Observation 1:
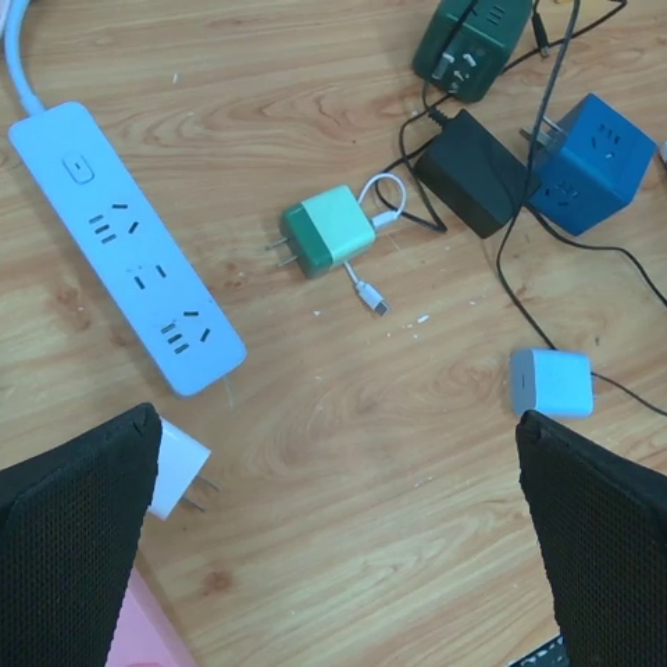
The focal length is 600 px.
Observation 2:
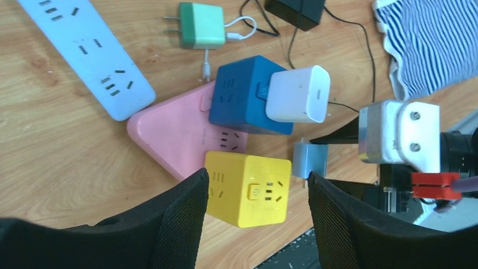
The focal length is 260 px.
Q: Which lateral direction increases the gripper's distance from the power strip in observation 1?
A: right
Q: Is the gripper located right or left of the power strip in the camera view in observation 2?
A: right
